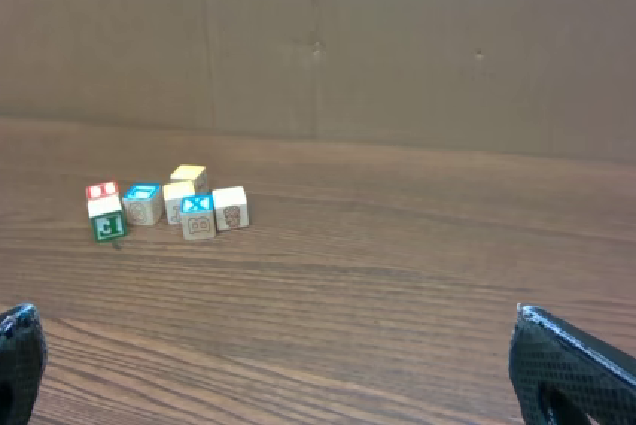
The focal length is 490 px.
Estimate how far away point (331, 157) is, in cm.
60.7
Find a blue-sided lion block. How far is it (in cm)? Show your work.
Position in the image: (145, 208)
Edges: (122, 204), (163, 204)
Apparent span = 163 - 122 = 41 px
Real span: about 3.9 cm
Depth = focal length * real span / apparent span = 490 * 3.9 / 41 = 46.6 cm
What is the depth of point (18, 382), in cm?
8.6
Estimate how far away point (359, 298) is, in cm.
37.2
